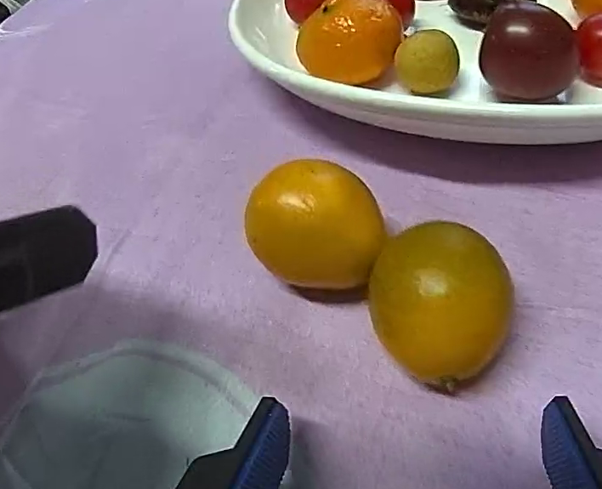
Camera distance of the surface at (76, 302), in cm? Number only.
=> 18.6
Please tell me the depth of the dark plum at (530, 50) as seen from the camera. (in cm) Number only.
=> 16.3
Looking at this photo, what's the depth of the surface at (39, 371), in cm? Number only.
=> 17.1
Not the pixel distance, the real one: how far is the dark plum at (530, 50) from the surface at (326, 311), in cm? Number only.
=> 11.4
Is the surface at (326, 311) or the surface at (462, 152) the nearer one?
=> surface at (326, 311)
